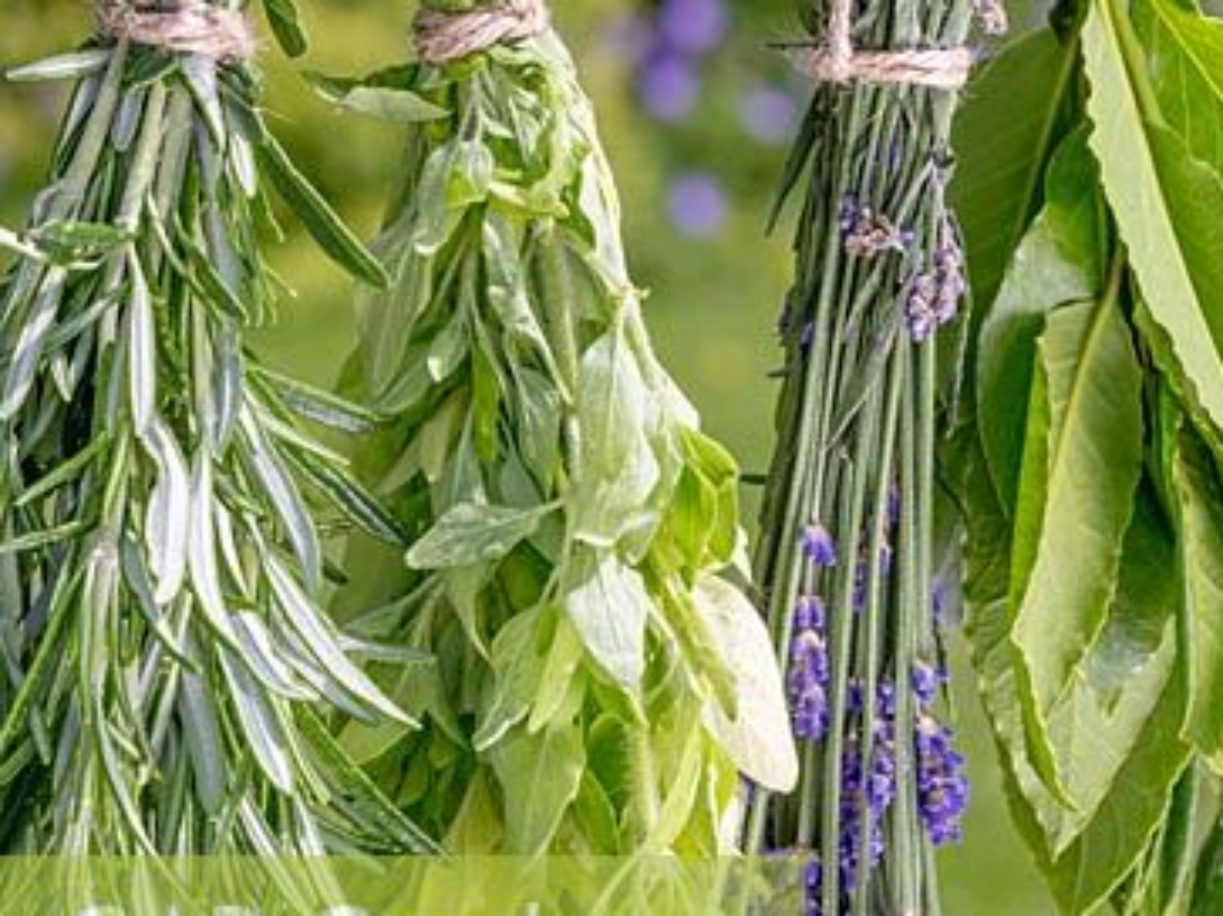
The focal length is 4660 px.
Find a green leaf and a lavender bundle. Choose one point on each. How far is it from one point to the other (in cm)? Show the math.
Green leaf: pixel (1073, 510), depth ≈ 77.4 cm
Lavender bundle: pixel (870, 735), depth ≈ 78.1 cm
Gap in the image plane ≈ 5.1 cm
Depth gap = 78.1 − 77.4 = 0.7 cm
Total distance = √(gap in the image plane² + depth gap²) = √(5.1² + 0.7²) = 5.1 cm
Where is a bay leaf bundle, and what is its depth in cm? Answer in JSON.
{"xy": [1187, 483], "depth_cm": 78.2}
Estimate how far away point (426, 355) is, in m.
0.751
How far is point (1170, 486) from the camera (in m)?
0.780
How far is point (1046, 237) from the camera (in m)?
0.789
